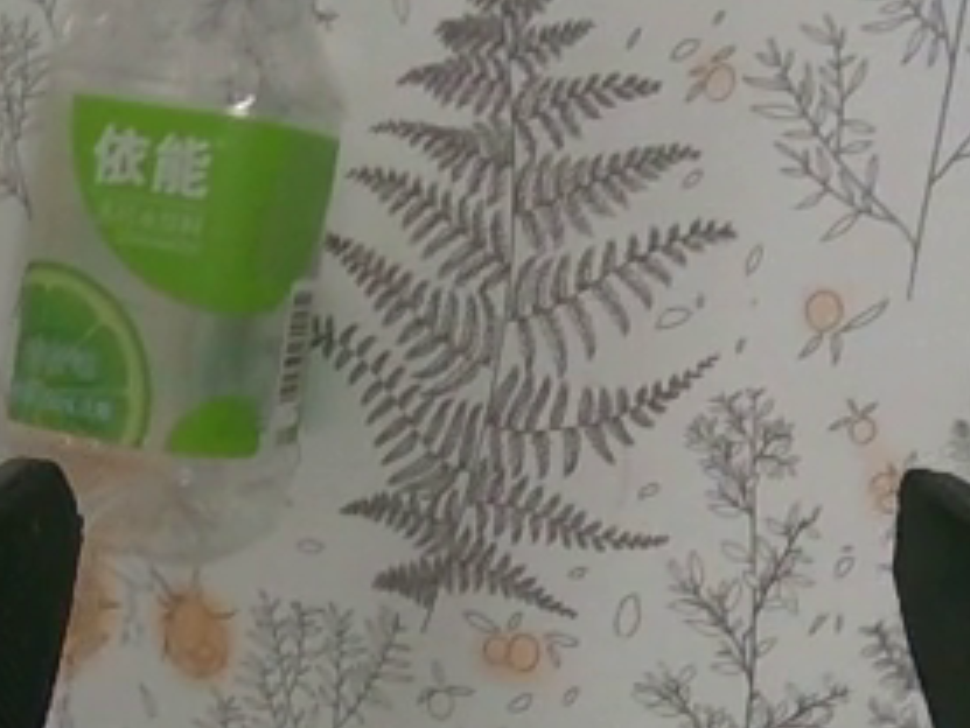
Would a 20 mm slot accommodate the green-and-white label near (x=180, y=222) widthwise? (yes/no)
No
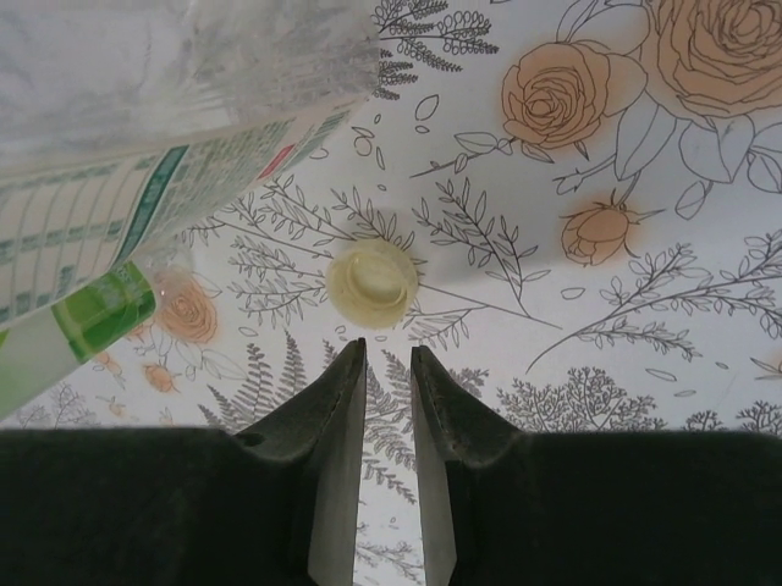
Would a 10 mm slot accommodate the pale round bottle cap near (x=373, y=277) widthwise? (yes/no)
No
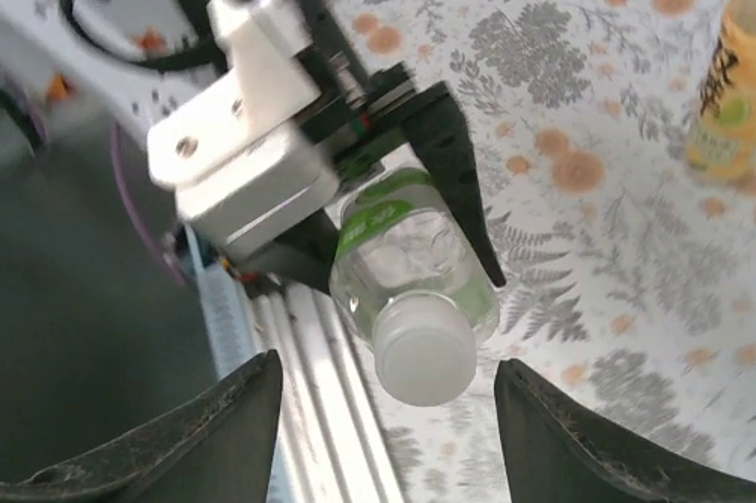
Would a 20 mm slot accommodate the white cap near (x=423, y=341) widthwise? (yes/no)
No
